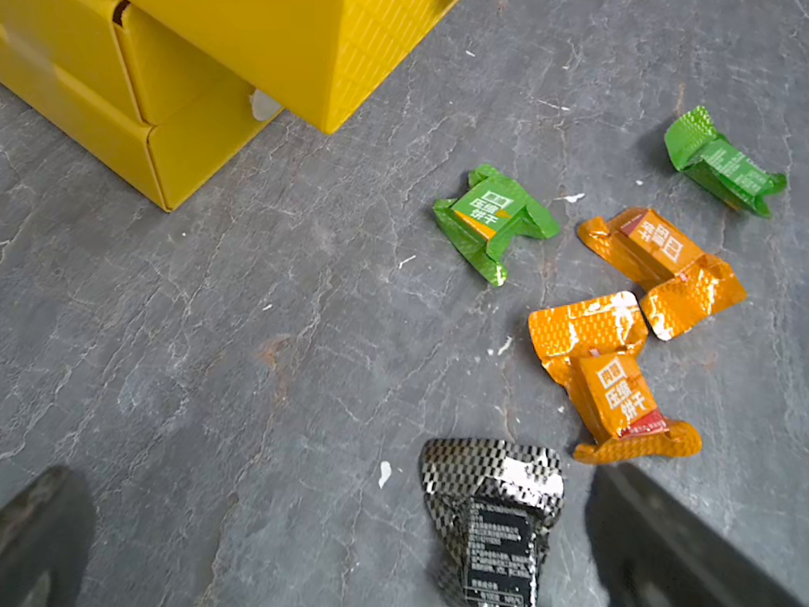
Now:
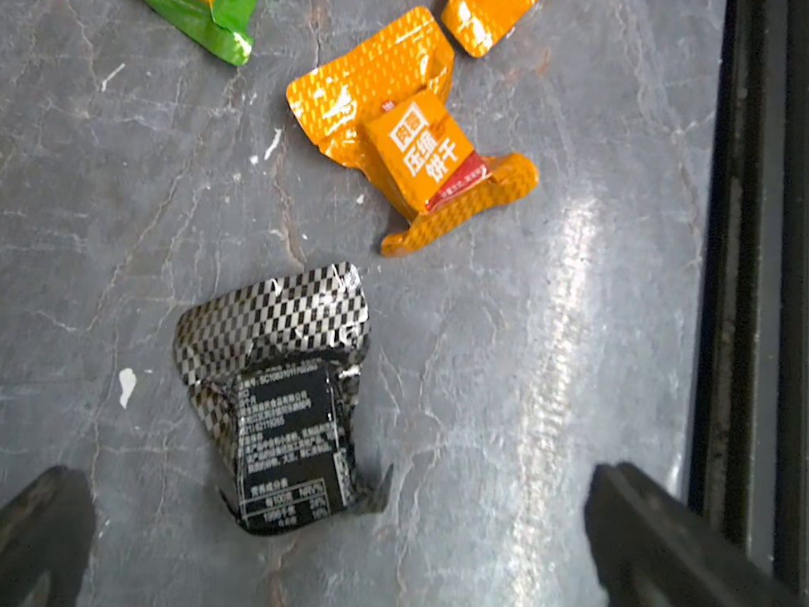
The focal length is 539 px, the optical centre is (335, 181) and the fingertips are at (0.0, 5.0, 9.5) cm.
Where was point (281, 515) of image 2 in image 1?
out of view
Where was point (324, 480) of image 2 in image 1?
[522, 597]
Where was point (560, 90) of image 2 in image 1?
[722, 387]
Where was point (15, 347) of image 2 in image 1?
[319, 416]
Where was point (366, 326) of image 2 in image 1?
[559, 503]
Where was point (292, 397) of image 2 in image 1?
[507, 528]
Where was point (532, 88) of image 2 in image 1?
[700, 378]
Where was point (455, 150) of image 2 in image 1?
[644, 402]
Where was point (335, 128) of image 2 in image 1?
[557, 354]
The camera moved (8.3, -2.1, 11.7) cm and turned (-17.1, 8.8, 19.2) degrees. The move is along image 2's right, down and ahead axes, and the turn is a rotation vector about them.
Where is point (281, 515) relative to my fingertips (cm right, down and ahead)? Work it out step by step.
In image 1: out of view, so can't triangulate
Depth by eye ≈ 15.8 cm
Right of the camera ≈ -1.6 cm
Down from the camera ≈ 9.2 cm
From the fingertips = (right, down, depth) - fingertips = (-1.6, 9.2, 15.8) - (0.0, 5.0, 9.5) = (-1.6, 4.2, 6.3) cm
Between the fingers? no
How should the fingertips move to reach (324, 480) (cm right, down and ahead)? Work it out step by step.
In image 1: (522, 597)
Lens distortion: small
Without the rotation = (522, 597) rotated by (17.1, -8.8, -19.2) degrees = (493, 320)
Disparity in x = 493 - 324 = 169 px
Pixels from centre = 493 - 335 = 158 px
Depth = (focal length × move right - pixels from centre × move ahead) / disparity = (539 × 8.3 - 158 × 11.7) / 169 = (4473.7 - 1848.6) / 169 = 2625.1 / 169 = 15.5 cm
Right of the camera ≈ -0.3 cm
Down from the camera ≈ 8.1 cm
From the fingertips = (right, down, depth) - fingertips = (-0.3, 8.1, 15.5) - (0.0, 5.0, 9.5) = (-0.3, 3.1, 6.0) cm
Between the fingers? no
